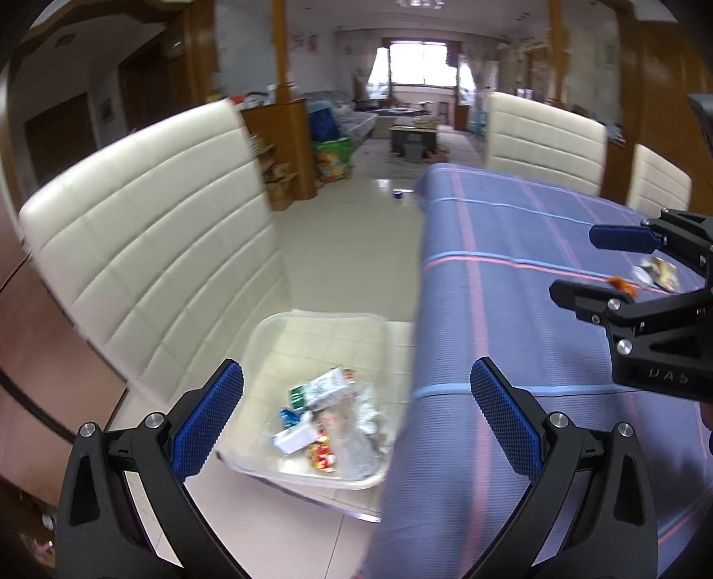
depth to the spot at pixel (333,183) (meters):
2.54
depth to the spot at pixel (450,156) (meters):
3.23
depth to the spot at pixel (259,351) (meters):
0.41
